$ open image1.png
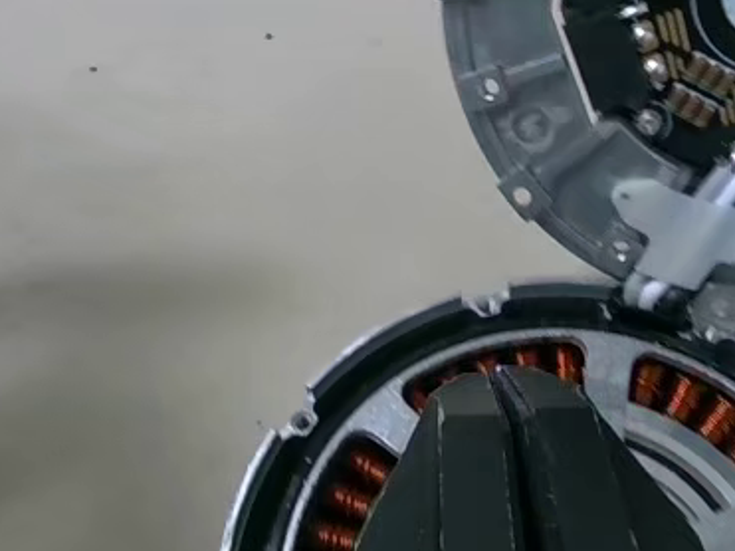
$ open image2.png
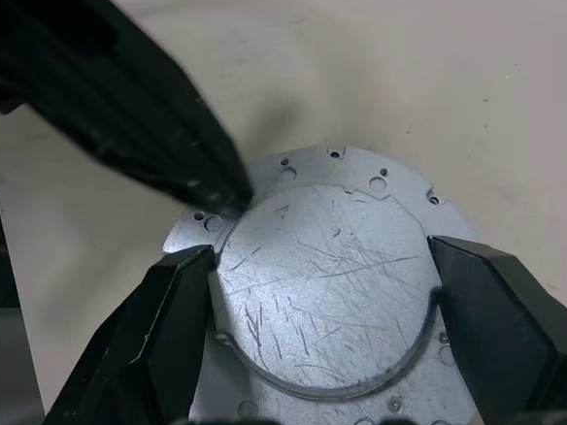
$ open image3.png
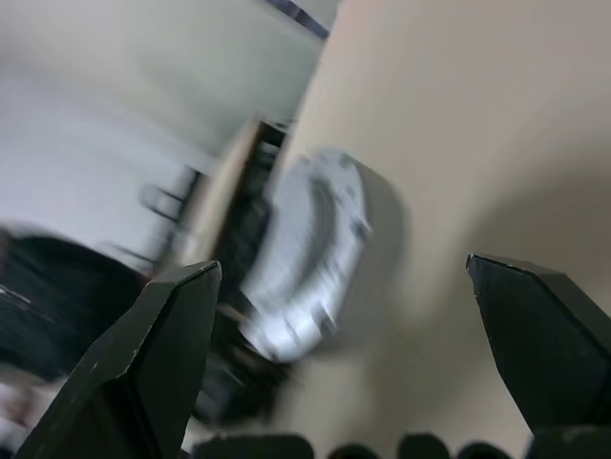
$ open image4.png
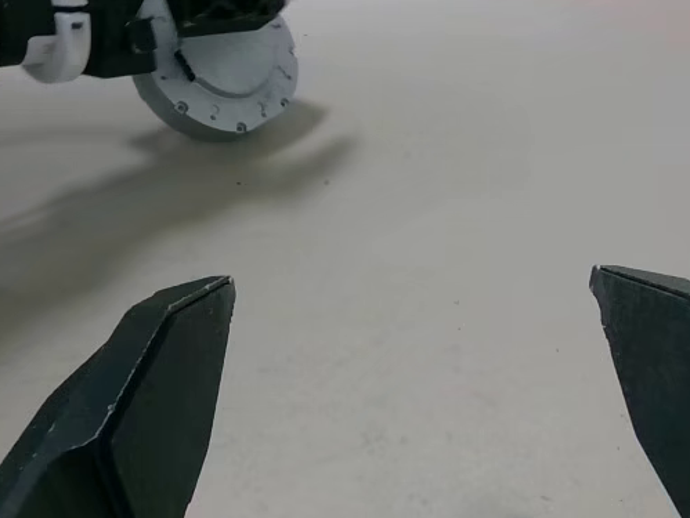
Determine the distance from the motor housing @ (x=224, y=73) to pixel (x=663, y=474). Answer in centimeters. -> Roughly 25.5 centimeters
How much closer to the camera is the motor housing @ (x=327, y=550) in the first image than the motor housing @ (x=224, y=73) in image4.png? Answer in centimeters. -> 17.3 centimeters
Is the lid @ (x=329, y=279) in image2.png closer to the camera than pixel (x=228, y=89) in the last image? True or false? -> True
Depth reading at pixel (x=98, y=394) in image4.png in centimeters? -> Roughly 6.4 centimeters
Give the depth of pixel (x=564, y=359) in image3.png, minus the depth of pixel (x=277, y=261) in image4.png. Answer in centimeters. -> -17.6 centimeters
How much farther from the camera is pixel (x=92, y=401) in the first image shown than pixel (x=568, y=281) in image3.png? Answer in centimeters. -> 7.5 centimeters
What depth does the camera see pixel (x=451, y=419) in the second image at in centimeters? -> Roughly 8.5 centimeters
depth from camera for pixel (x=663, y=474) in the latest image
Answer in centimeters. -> Roughly 8.2 centimeters
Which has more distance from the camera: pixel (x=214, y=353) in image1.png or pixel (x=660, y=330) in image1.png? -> Pixel (x=214, y=353) in image1.png
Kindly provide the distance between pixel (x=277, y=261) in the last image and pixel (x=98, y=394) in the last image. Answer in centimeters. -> Roughly 17.9 centimeters
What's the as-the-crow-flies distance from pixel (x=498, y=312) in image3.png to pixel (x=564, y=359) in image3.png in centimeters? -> Roughly 2.2 centimeters
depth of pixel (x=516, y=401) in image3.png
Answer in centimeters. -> Roughly 8.0 centimeters
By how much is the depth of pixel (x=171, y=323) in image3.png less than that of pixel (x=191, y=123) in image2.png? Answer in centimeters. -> 2.2 centimeters
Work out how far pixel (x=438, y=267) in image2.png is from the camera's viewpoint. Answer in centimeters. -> Roughly 9.7 centimeters
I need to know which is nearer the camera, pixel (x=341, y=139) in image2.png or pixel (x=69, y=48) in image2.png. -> Pixel (x=69, y=48) in image2.png
